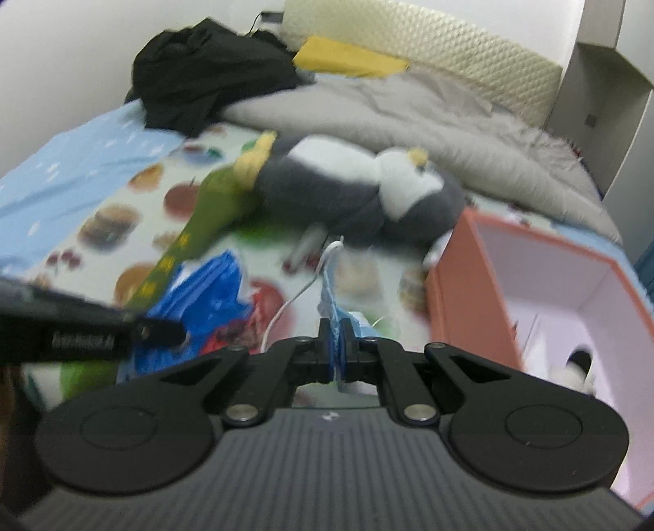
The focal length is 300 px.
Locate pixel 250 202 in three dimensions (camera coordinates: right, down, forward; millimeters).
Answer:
(-108, -65, 391)

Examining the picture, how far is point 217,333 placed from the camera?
0.221 m

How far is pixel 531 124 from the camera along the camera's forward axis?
153.8cm

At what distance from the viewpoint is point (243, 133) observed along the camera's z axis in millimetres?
633

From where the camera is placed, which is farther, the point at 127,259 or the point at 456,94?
the point at 456,94

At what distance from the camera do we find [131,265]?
314 mm

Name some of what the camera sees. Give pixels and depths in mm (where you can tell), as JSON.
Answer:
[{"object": "grey quilt", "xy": [429, 122], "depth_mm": 706}, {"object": "yellow cloth", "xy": [348, 56], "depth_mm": 1485}, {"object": "open orange box", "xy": [462, 286], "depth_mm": 282}, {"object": "bag", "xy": [196, 306], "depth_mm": 209}, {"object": "light blue face mask", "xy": [332, 304]}]

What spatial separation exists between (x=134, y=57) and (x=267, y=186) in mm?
1380

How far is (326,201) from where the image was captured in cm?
36.1

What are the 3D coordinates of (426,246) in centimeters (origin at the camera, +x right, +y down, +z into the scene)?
(14.0, -0.8, 43.9)

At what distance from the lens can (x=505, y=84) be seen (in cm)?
144.8

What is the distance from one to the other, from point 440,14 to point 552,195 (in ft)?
4.901

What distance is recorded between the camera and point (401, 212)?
1.250 feet

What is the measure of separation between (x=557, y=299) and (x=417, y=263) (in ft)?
0.799

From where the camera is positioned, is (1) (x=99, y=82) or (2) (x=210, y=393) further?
(1) (x=99, y=82)

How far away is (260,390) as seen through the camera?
64 mm

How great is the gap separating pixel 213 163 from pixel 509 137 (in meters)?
0.877

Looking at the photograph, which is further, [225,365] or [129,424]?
[225,365]
